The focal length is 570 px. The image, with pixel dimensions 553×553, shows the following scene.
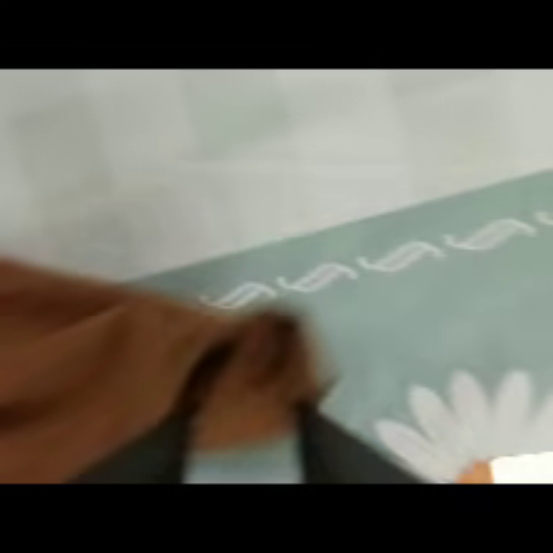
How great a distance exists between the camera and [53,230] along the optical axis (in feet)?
0.840

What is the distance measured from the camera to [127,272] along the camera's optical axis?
0.256 meters

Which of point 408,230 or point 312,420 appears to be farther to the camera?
point 408,230

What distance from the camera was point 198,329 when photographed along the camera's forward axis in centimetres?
23.1

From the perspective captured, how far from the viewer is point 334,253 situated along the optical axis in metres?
0.238

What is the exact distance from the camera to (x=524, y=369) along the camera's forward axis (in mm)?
236

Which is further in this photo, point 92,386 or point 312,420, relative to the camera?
point 92,386

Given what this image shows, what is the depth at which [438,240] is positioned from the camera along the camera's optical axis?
0.753 feet

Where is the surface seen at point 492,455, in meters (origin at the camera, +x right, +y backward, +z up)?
(0.110, -0.248, -0.064)

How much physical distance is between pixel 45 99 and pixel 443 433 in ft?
0.734

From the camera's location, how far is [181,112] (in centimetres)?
23.3

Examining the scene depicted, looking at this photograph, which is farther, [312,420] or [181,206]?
[181,206]

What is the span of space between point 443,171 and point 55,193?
0.164 metres

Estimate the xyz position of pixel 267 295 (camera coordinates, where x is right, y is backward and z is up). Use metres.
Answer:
(0.012, -0.247, 0.006)

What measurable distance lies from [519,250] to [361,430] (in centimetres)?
10.1

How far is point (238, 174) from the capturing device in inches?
9.29

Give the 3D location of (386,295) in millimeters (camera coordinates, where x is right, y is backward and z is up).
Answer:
(62, -238, 6)

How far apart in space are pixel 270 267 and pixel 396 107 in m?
0.081

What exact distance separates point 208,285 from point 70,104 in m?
0.096

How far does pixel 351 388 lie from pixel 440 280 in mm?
61

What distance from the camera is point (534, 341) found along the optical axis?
0.232 meters
